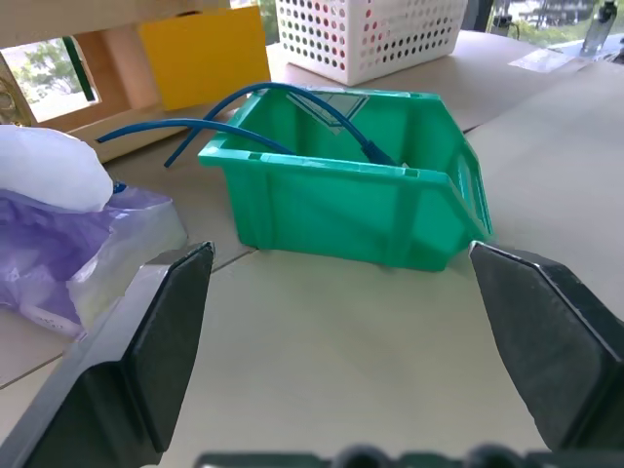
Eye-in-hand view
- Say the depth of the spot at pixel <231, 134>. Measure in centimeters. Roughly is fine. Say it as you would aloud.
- Twenty-five centimetres.
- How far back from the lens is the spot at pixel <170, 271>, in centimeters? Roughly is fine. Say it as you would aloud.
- Eight centimetres.
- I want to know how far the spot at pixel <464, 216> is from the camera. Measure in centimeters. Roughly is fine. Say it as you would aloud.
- Twenty-two centimetres.
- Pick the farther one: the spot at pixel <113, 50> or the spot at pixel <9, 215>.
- The spot at pixel <113, 50>.
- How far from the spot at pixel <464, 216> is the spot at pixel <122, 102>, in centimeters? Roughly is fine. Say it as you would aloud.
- Thirty-seven centimetres.
